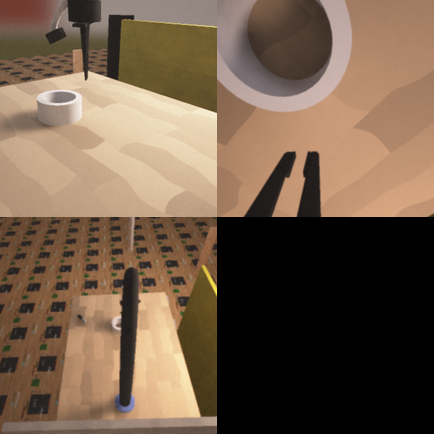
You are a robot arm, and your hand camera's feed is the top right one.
Identify whether the end effector should move up or down in the wrist image to point at the roll of tape at (x=228, y=16). up
Give the along-axis distance from the fingertip plane to the roll of tape at (x=228, y=16). Use inches. Just the number. 2
Left or right of the gripper: the roll of tape at (x=228, y=16)? left
